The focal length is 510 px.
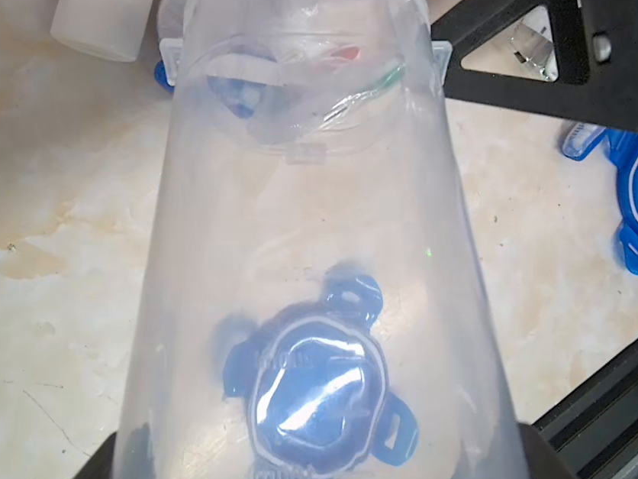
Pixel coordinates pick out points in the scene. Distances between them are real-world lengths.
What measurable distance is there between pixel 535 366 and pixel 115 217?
0.903 ft

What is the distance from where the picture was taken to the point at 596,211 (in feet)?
1.180

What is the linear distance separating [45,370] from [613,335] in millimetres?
357

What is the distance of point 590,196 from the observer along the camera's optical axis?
1.171ft

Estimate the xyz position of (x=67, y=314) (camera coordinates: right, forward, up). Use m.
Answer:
(-0.122, 0.253, -0.032)

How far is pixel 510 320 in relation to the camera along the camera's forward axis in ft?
1.120

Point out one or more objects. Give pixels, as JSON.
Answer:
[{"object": "tipped clear canister", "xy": [311, 222]}]

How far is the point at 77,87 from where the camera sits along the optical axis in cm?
24.5

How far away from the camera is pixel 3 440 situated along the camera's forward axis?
0.249m

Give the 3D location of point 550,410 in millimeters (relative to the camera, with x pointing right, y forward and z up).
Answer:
(154, 359, -103)

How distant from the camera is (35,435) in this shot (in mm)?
253

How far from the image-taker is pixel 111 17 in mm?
226

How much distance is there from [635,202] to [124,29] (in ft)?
1.140

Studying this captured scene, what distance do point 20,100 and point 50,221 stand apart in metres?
0.056

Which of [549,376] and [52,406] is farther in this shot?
[549,376]

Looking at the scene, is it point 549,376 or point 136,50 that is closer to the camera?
point 136,50

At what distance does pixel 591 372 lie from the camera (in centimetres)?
36.7
